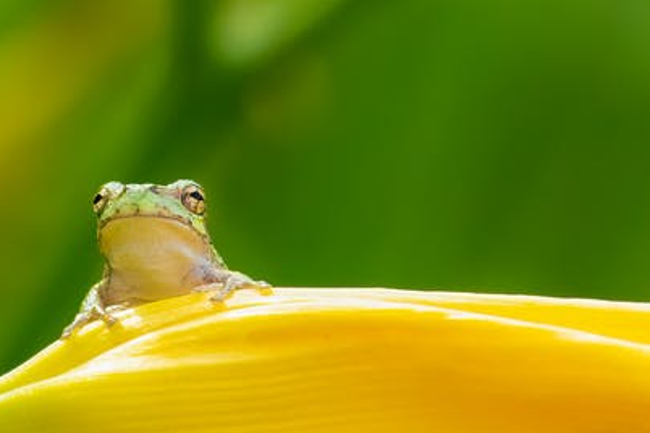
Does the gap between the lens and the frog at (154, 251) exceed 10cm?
Yes.
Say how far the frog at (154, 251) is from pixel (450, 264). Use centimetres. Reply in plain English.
3.9cm or so.
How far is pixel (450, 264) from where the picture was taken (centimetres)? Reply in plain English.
That's 26.0cm.
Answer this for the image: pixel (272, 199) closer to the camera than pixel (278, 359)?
No.
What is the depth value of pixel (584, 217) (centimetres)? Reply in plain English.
It's 27.1cm away.
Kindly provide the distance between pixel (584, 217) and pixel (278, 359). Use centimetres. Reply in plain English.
Approximately 11.5cm.
